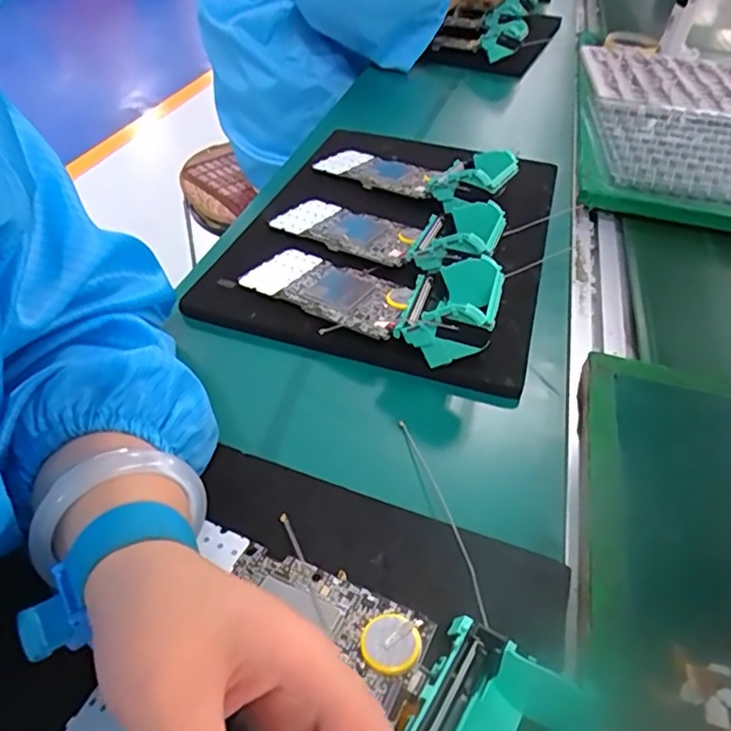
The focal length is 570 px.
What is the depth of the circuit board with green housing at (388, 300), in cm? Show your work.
Opposite edges: (239, 282), (502, 294)
True size ~ 18.5 cm
Size in the image = sqrt((502 - 239)**2 + (294 - 282)**2) = 263 px
Distance from the camera = focal length * true size / size in the image = 570 * 18.5 / 263 = 40.1 cm
